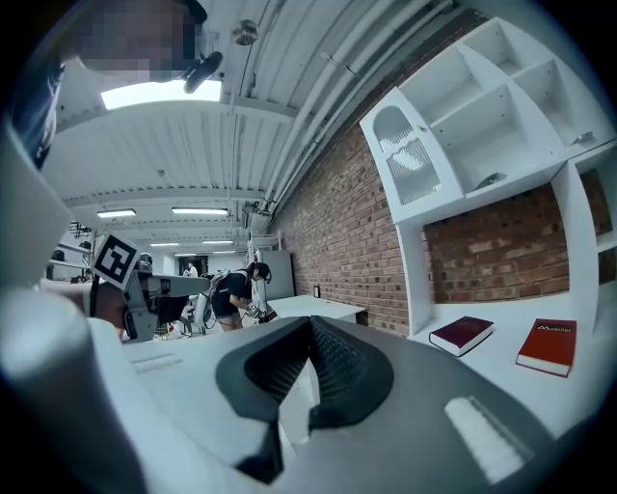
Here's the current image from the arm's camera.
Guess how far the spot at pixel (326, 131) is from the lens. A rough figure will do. 1.3 m
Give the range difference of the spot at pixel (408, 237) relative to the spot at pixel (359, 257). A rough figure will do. -0.6 m
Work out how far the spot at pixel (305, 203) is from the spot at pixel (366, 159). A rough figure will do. 1.1 m
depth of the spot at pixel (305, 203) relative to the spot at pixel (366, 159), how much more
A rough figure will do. 1.0 m
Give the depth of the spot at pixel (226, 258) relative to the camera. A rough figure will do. 4.0 m
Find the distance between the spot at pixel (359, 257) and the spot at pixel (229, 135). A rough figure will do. 2.1 m
